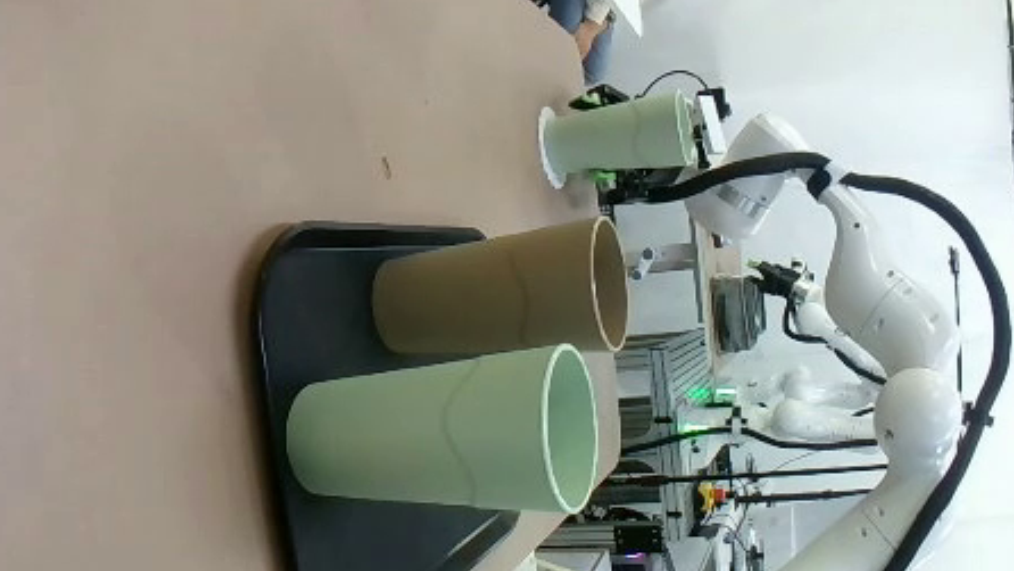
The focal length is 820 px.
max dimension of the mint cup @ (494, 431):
7 in.
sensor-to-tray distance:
21 in.
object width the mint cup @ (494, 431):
3 in.
